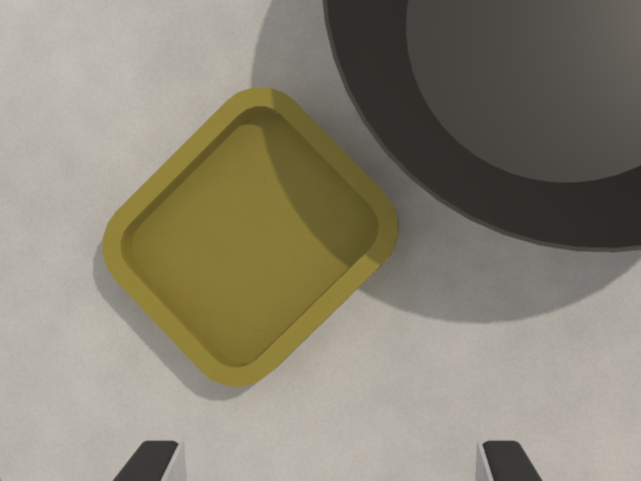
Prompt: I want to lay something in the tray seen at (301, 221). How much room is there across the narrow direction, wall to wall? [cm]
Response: 5 centimetres

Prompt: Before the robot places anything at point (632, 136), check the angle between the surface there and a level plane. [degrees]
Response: 0°

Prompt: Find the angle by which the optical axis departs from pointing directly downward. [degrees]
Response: 8°

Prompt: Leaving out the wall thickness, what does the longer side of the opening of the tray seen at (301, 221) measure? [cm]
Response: 6 centimetres

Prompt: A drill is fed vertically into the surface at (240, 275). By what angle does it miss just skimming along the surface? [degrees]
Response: 90°

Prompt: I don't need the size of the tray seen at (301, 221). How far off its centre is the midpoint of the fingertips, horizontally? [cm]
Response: 6 centimetres

